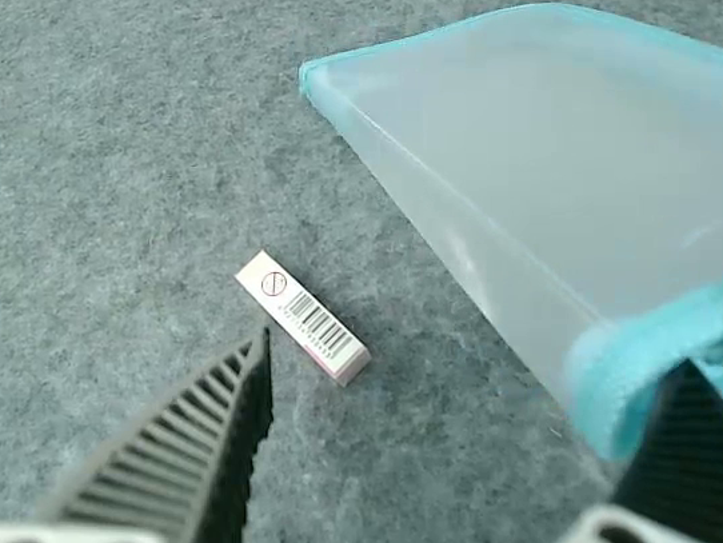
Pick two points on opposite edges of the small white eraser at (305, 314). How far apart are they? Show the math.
True size ≈ 1.7 cm
Endpoints: (288, 332), (319, 301)
Apparent size = √((319 − 288)² + (332 − 301)²) = 44 px
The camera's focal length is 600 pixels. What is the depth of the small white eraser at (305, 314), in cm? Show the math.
Distance from the camera = focal length × true size ÷ apparent size = 600 × 1.7 ÷ 44 = 23.2 cm
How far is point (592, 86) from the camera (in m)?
0.238
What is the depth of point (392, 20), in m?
0.329
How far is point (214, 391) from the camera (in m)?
0.102
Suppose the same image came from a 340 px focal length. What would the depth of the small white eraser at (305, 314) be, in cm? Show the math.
Distance from the camera = focal length × true size ÷ apparent size = 340 × 1.7 ÷ 44 = 13.1 cm
